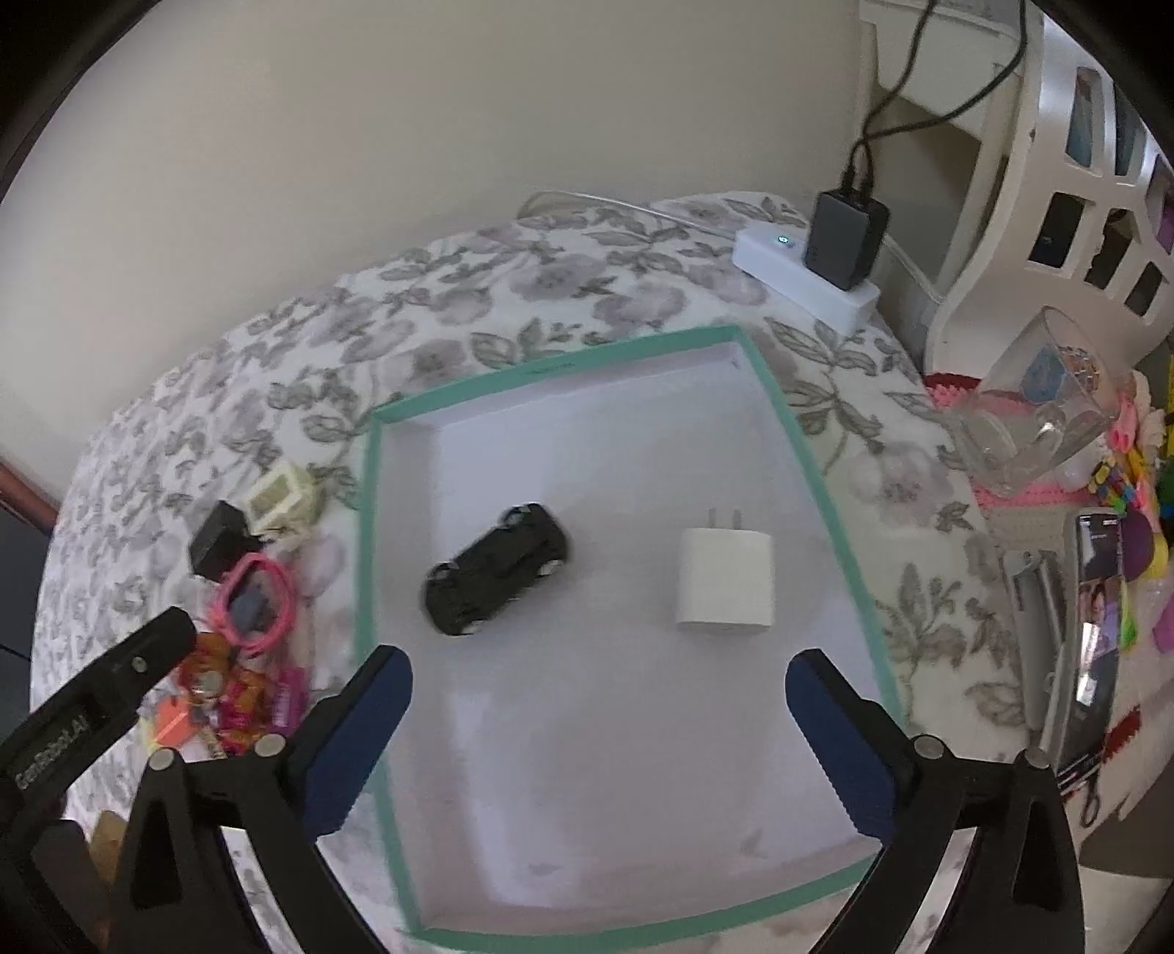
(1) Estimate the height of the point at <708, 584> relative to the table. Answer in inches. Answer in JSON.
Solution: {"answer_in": 1.2}
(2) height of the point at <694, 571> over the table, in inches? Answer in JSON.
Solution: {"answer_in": 1.2}
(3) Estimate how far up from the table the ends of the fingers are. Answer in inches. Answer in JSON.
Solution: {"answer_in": 3.2}
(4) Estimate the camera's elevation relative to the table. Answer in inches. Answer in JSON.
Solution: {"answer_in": 8.3}
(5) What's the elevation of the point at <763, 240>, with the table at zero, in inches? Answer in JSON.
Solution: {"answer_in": 1.2}
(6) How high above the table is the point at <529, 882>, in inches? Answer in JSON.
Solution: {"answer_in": 0.0}
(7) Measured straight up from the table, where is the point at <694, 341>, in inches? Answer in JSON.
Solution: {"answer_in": 0.9}
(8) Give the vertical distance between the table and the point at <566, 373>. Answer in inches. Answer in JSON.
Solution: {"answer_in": 0.7}
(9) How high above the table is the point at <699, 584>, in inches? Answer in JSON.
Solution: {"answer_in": 1.2}
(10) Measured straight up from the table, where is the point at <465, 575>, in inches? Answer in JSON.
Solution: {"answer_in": 1.0}
